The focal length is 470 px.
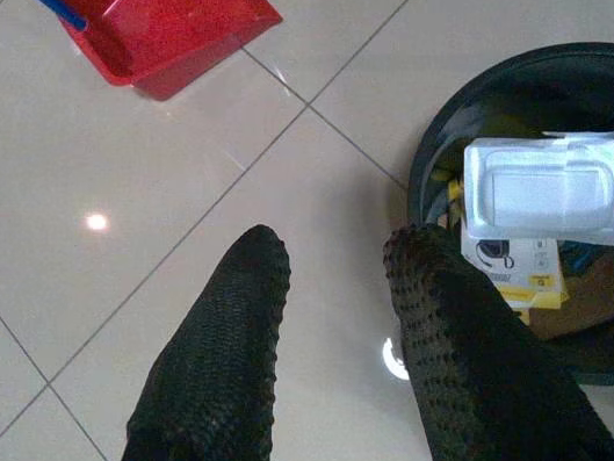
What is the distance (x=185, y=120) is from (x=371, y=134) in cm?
27.7

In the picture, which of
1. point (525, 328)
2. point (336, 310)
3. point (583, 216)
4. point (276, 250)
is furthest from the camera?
point (336, 310)

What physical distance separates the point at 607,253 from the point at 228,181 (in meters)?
0.47

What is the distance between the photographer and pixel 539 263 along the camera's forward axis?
46.0 cm

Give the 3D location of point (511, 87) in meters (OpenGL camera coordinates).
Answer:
(0.182, 0.128, -0.416)

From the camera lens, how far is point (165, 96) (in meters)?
0.68

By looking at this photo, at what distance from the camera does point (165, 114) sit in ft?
2.29

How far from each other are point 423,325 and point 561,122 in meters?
0.46

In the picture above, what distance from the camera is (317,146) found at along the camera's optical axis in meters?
0.65

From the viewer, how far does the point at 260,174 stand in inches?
26.20

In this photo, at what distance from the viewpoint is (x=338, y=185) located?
2.110ft

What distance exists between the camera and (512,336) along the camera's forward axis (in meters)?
0.07

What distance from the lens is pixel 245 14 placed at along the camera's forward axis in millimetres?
669

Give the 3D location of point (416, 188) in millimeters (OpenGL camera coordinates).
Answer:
(100, 39, -432)

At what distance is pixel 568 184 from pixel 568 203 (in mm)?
19

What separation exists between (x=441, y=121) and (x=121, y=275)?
50.8 cm

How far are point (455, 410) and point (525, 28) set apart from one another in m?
0.66

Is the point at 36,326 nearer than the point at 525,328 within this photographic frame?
No

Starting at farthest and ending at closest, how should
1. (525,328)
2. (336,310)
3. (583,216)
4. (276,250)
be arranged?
(336,310)
(583,216)
(276,250)
(525,328)

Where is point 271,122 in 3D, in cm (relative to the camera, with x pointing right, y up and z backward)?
(-5.2, 15.5, -66.8)

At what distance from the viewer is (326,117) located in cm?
65.4

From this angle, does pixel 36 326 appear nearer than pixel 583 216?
No

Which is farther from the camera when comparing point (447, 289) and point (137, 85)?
point (137, 85)
